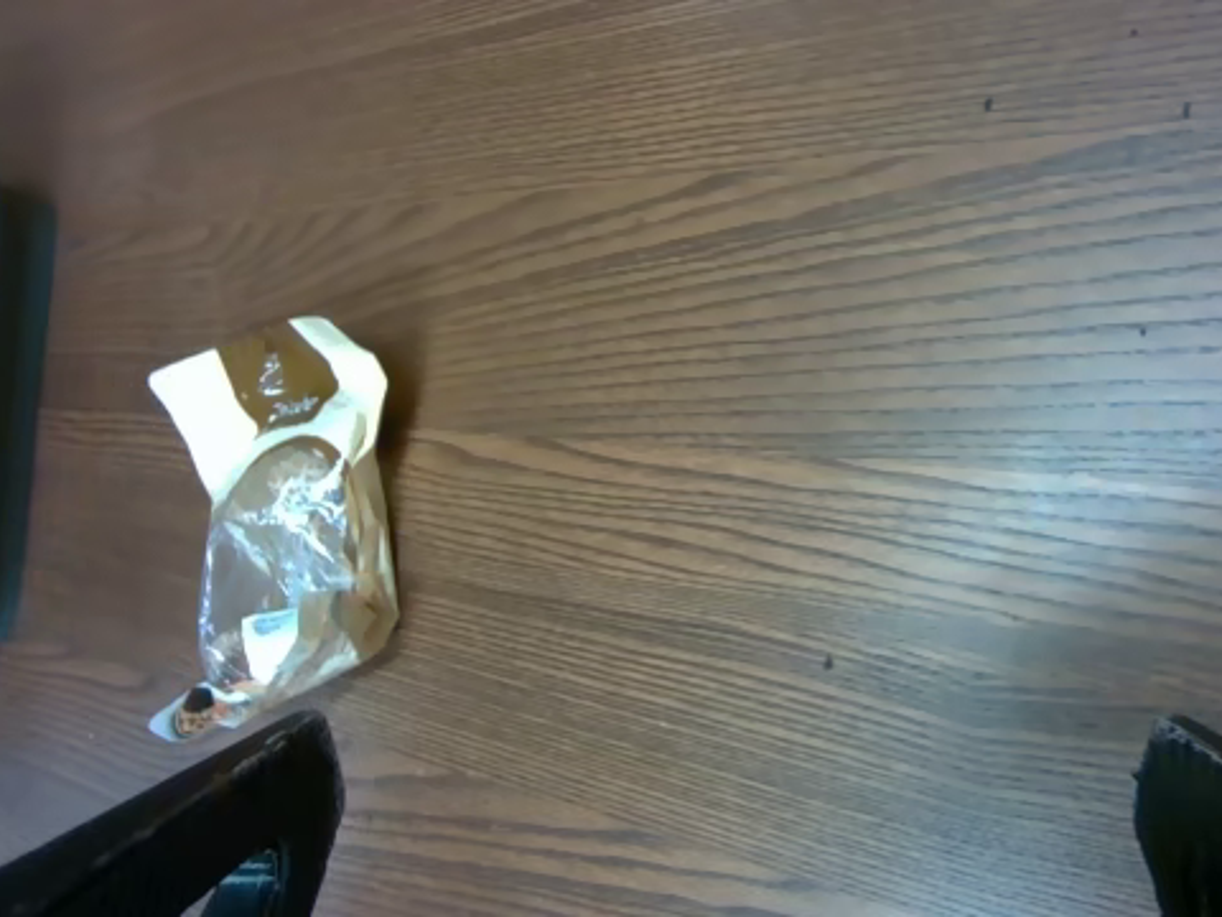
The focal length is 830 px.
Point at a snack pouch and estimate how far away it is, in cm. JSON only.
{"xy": [273, 398], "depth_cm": 42.6}
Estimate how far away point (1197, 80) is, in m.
0.279
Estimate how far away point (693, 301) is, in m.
0.358
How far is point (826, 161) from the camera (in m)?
0.336
